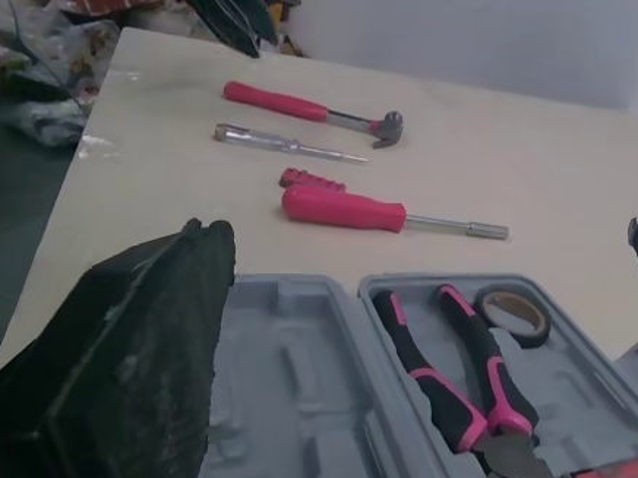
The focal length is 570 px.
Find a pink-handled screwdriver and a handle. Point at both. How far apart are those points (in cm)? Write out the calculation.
Pink-handled screwdriver: at (306, 203), depth ≈ 38.1 cm
Handle: at (460, 423), depth ≈ 23.3 cm
Difference across the image ≈ 12.0 cm
Depth difference = 38.1 - 23.3 = 14.8 cm
Total distance = √(difference across the image² + depth difference²) = √(12.0² + 14.8²) = 19.1 cm
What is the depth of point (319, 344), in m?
0.260
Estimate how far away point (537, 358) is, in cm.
29.4
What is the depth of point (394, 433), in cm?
21.8
